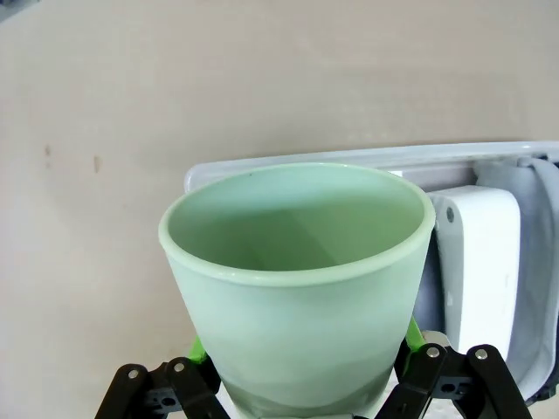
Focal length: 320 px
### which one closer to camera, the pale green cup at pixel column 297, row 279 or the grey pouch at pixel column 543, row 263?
Closer: the pale green cup

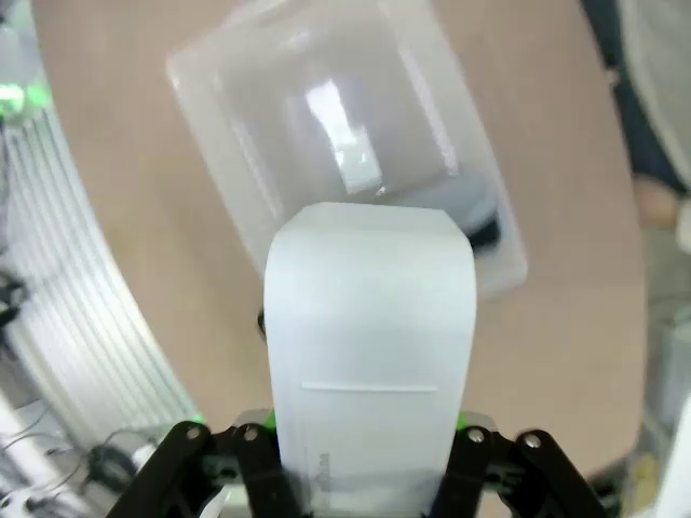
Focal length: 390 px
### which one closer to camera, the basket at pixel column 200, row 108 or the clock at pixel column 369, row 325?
Closer: the clock

